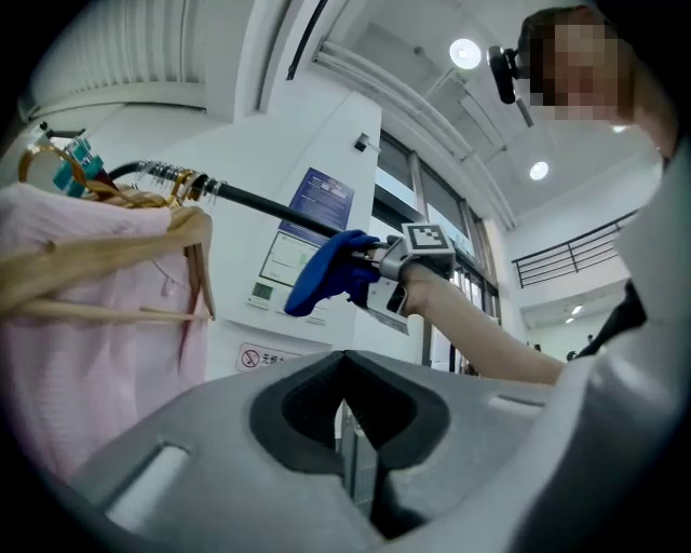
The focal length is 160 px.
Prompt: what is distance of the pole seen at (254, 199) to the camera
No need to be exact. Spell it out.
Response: twenty-four centimetres

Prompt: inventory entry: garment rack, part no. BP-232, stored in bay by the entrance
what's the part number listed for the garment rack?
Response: the garment rack's part number is BP-232.

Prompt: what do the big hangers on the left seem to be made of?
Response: light brown wood, by the look of it

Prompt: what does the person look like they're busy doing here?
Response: they seem to be handling clothes and hangers on a rack using hand-held grippers.

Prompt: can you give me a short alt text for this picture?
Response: a fisheye view from a gripper in a bright white room, with a person reaching toward a rail next to a pink garment.

